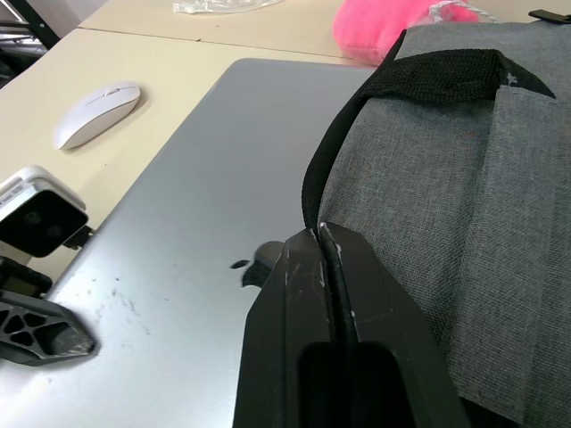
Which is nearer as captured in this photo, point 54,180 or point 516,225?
point 516,225

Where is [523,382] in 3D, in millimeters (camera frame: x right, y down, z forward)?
(48, 34, 69)

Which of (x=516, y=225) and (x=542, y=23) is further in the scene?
(x=542, y=23)

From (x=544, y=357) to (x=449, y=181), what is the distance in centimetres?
5.2

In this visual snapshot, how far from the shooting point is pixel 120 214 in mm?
195

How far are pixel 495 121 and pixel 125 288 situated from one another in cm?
15.3

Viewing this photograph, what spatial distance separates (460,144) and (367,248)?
0.062 m

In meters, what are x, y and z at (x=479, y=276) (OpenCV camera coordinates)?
(0.045, 0.015, 0.081)

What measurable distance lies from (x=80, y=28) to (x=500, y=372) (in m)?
0.751

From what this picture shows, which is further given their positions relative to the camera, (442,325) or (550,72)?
(550,72)

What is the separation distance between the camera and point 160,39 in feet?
1.549

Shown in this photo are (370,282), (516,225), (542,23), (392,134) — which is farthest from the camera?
(542,23)

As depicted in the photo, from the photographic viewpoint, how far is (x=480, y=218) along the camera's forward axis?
3.58 inches

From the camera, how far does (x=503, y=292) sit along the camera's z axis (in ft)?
0.255

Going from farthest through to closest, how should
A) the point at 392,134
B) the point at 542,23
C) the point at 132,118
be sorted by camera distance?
the point at 132,118
the point at 542,23
the point at 392,134

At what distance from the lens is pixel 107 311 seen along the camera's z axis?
0.478 feet

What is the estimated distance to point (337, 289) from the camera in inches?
2.69

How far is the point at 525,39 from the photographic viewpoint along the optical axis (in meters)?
0.167

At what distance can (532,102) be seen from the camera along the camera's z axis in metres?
0.111

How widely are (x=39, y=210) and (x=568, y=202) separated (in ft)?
0.781

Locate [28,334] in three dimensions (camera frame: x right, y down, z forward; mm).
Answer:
(-99, 48, 134)

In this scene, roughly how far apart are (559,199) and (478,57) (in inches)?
2.42

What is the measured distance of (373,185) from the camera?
4.37 inches
